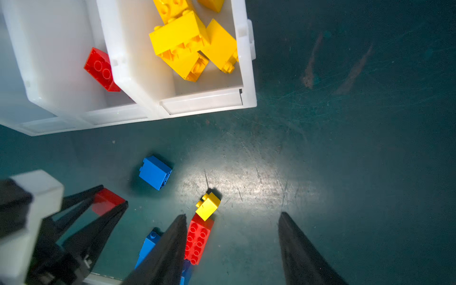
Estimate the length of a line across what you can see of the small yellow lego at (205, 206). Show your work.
Physical size ≈ 3.6 cm
Edge pixels: (198, 214), (216, 196)
Size in the image = √((216 - 198)² + (214 - 196)²) = 25 px
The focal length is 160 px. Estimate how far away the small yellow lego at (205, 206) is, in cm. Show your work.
Distance from the camera = focal length · physical size / size in the image = 160 · 3.6 / 25 = 23.0 cm
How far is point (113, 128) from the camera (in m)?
0.260
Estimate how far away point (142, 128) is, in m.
0.249
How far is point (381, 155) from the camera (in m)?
0.186
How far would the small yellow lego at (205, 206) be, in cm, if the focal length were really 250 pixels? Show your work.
Distance from the camera = focal length · physical size / size in the image = 250 · 3.6 / 25 = 36.0 cm
